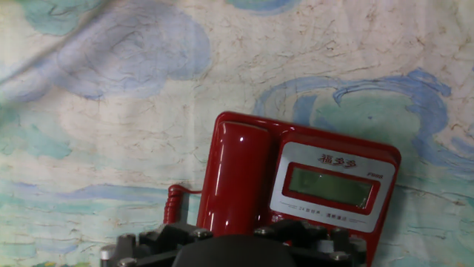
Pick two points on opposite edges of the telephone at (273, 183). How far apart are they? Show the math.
Physical span ≈ 15.8 cm
Opposite edges: (206, 170), (388, 206)
Apparent span = √((388 − 206)² + (206 − 170)²) = 186 px
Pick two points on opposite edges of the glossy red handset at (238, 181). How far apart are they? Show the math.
Physical span ≈ 5.3 cm
Opposite edges: (206, 175), (263, 186)
Apparent span = √((263 − 206)² + (186 − 175)²) = 58 px
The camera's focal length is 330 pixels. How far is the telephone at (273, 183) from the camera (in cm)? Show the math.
Distance from the camera = focal length × physical span / apparent span = 330 × 15.8 / 186 = 28.0 cm
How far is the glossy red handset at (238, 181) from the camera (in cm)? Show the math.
Distance from the camera = focal length × physical span / apparent span = 330 × 5.3 / 58 = 30.2 cm
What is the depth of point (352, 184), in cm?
27.9
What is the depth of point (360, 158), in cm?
27.2
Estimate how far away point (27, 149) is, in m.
0.362
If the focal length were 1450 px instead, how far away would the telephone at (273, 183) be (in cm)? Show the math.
Distance from the camera = focal length × physical span / apparent span = 1450 × 15.8 / 186 = 123.2 cm
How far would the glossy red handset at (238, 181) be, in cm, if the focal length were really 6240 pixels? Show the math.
Distance from the camera = focal length × physical span / apparent span = 6240 × 5.3 / 58 = 570.2 cm
